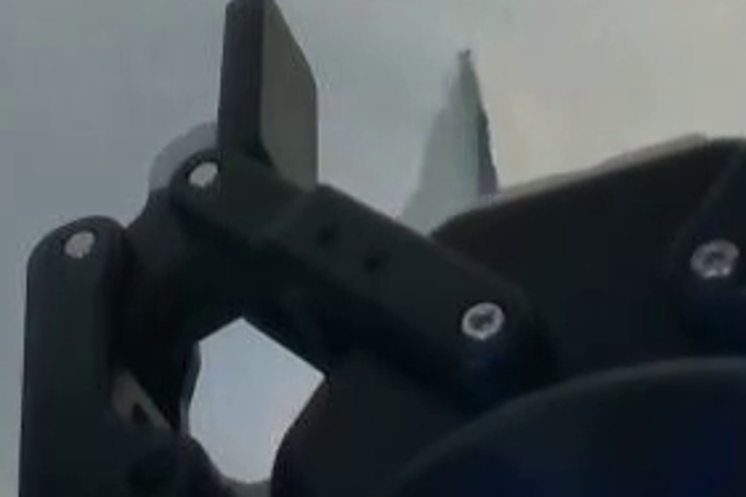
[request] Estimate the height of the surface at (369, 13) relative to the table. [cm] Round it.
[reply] approximately 0 centimeters
